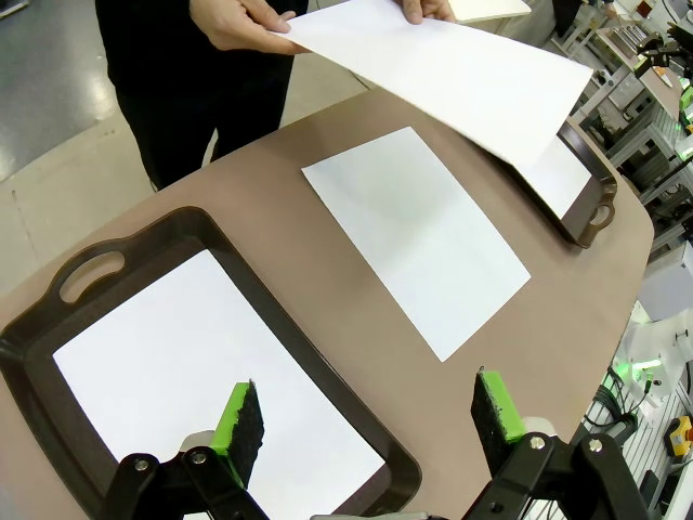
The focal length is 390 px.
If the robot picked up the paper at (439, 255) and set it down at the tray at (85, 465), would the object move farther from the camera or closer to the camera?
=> closer
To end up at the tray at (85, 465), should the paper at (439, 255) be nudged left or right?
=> left
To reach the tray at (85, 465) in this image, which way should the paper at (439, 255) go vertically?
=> down
